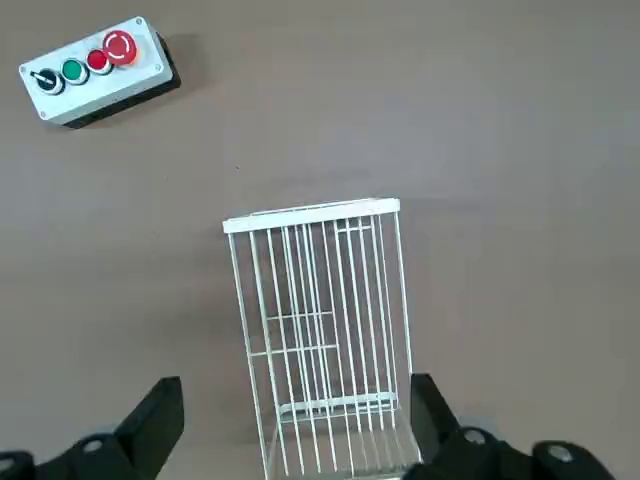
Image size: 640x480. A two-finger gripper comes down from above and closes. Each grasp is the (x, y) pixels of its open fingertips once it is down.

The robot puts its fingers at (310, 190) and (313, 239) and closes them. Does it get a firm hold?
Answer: Yes

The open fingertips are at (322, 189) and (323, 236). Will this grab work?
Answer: Yes

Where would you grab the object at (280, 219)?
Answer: [[310, 198], [314, 230]]

